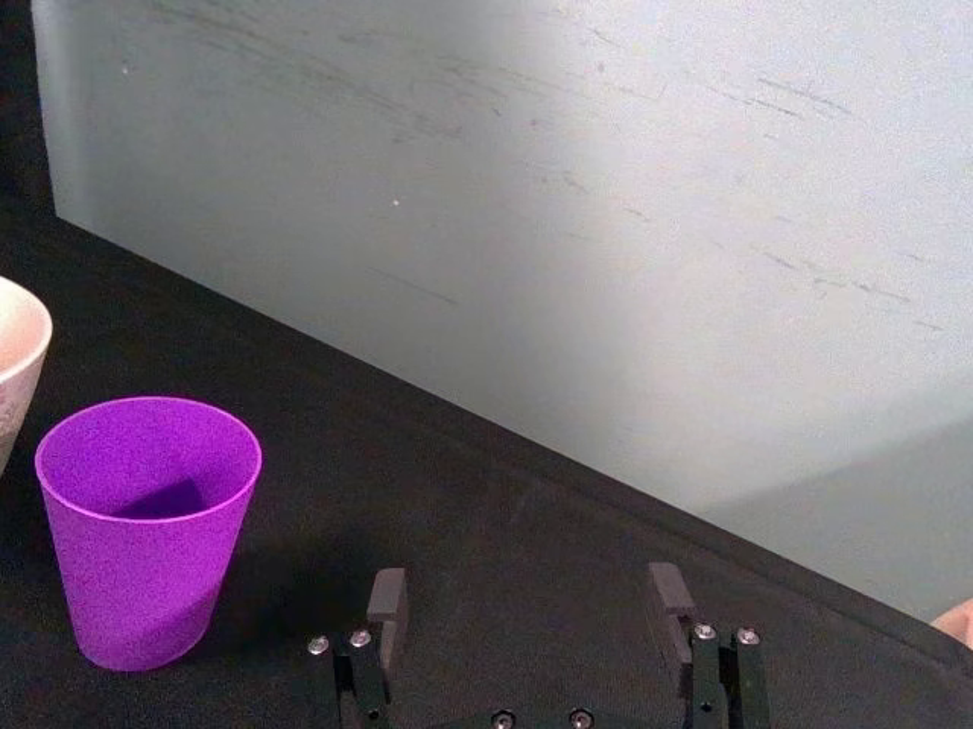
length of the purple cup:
9.4 centimetres
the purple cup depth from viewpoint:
22.2 centimetres
